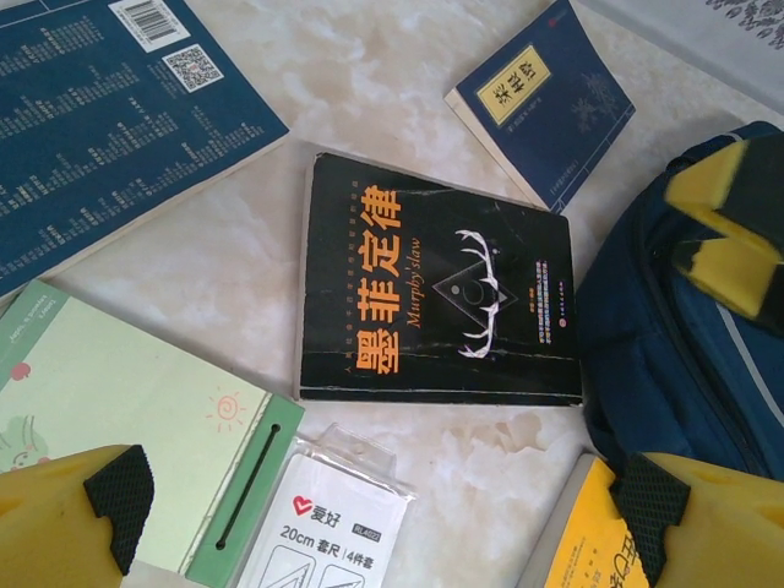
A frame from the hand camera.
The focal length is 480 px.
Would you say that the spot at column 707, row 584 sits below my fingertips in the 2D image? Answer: yes
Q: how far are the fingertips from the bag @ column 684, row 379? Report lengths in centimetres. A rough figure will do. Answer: around 30 centimetres
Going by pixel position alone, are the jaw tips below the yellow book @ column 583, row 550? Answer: no
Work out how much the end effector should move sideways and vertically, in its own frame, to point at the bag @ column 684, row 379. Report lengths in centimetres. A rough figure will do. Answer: 20 centimetres right; 11 centimetres down
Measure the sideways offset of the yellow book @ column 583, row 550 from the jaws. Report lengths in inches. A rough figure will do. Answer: 5 inches right
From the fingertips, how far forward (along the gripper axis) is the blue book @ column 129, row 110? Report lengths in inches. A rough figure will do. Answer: around 8 inches
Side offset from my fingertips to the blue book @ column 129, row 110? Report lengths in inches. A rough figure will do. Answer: 6 inches left
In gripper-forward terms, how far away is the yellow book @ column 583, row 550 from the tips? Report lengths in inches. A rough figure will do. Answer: around 6 inches
